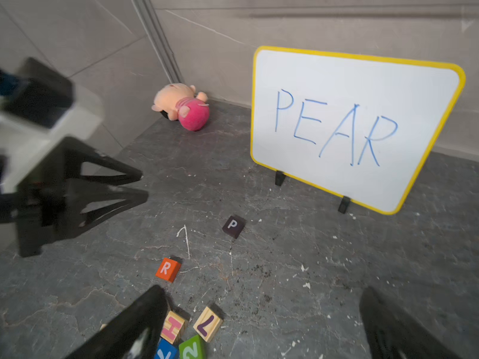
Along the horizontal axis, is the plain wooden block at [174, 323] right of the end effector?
nope
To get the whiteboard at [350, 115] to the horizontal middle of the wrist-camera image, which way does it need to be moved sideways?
left
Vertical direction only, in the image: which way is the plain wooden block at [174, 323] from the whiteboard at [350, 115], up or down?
down
